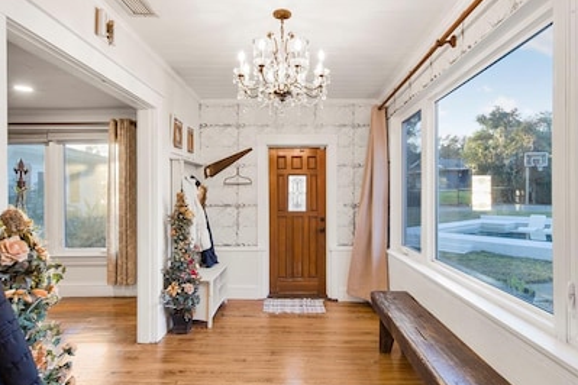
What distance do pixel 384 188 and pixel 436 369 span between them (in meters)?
2.52

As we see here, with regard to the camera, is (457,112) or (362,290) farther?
(362,290)

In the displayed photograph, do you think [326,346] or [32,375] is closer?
[32,375]

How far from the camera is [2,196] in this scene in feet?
4.92

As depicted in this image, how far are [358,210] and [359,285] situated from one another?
0.90 m

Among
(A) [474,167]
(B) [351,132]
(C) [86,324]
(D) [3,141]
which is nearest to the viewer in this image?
(D) [3,141]

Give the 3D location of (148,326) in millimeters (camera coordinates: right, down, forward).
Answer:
(-1239, 1189, 3234)

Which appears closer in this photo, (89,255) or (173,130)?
(173,130)

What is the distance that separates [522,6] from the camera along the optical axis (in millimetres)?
1556

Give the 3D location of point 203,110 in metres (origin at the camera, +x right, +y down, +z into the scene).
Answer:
(-1.06, -1.04, 4.53)

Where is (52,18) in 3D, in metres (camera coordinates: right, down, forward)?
(-1.17, -0.87, 1.81)

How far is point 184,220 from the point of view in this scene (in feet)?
11.5

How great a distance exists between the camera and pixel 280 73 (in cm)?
232

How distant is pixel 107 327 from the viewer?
12.1 ft

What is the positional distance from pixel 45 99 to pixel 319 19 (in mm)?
3571

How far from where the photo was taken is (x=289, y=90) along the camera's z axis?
2.39 meters

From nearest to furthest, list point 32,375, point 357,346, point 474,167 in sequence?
1. point 32,375
2. point 474,167
3. point 357,346

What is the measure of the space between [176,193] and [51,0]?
2.09 meters

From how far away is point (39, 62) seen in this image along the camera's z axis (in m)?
3.11

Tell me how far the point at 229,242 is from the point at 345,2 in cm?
319

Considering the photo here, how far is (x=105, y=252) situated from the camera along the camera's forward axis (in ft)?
16.0

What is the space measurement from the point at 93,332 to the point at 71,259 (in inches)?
66.5

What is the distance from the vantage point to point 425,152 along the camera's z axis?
3.05m
